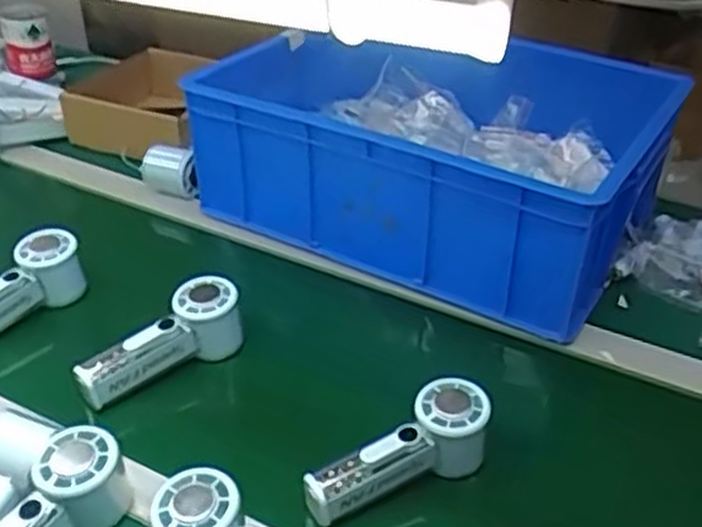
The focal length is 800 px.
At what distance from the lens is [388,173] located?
76.6 centimetres

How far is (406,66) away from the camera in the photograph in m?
1.028

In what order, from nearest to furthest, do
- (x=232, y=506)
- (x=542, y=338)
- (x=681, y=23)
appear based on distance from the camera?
(x=232, y=506)
(x=542, y=338)
(x=681, y=23)

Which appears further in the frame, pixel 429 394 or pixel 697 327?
pixel 697 327

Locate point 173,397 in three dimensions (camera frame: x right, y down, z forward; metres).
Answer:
(-0.165, 0.124, 0.752)

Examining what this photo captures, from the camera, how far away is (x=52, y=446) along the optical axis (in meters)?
0.583

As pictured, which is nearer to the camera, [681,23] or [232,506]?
[232,506]

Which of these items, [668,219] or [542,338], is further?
[668,219]

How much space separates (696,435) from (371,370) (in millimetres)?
338

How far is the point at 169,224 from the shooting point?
0.956 metres

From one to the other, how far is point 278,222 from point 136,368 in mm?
247

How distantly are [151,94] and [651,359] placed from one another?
84.2cm

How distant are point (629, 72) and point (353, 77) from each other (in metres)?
0.338

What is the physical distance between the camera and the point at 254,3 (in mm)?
331

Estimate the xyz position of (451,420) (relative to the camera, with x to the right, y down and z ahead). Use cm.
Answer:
(7.6, 11.9, 60.4)

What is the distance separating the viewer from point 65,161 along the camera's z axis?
1022 millimetres

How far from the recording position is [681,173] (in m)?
2.130

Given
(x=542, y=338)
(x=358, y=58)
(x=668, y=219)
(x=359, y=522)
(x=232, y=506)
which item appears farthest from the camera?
(x=358, y=58)

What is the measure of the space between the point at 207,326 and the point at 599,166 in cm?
51.7

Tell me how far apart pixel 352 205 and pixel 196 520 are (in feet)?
1.276

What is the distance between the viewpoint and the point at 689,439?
719 millimetres

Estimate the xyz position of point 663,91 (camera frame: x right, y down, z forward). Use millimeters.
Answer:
(345, -190, 876)

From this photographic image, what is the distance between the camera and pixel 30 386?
2.732 ft
